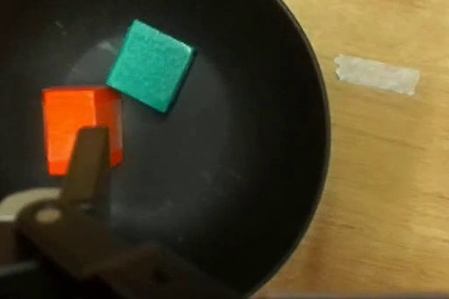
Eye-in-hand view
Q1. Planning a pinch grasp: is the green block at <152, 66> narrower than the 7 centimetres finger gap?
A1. Yep.

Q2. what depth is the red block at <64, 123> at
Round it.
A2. Somewhere near 31 centimetres.

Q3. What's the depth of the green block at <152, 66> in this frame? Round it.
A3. About 32 centimetres from the camera.

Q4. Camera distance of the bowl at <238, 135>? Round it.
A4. It's roughly 33 centimetres from the lens.

